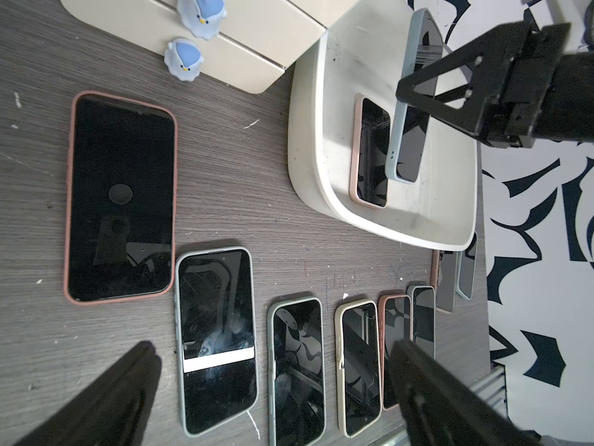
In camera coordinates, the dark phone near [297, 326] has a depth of 28.3 centimetres.
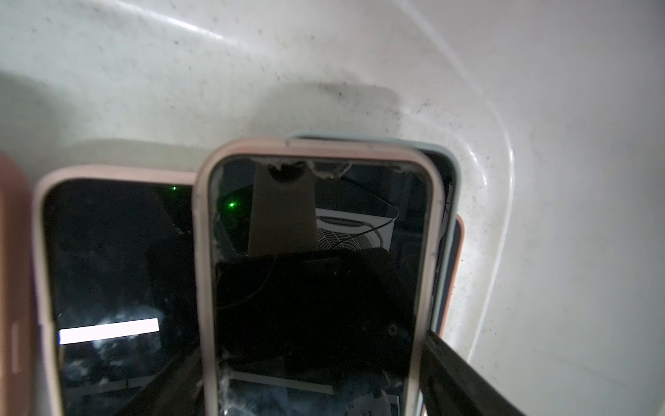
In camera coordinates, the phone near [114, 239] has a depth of 7.7 centimetres.
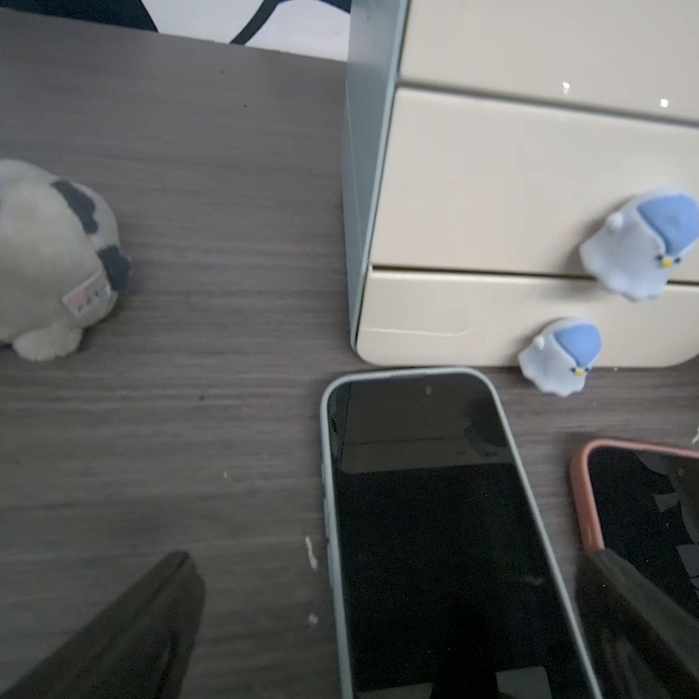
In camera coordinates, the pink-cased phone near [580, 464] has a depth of 16.2 centimetres.
